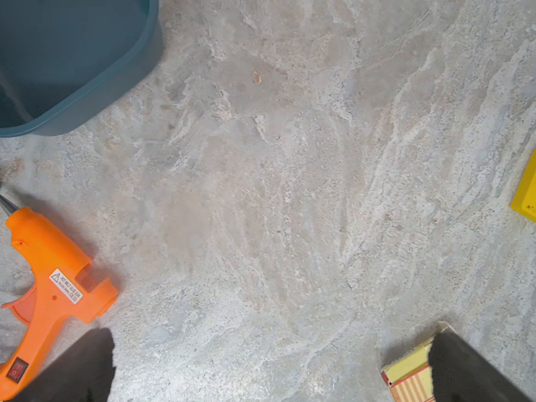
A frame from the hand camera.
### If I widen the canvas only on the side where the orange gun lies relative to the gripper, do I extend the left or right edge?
left

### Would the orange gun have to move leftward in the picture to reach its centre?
no

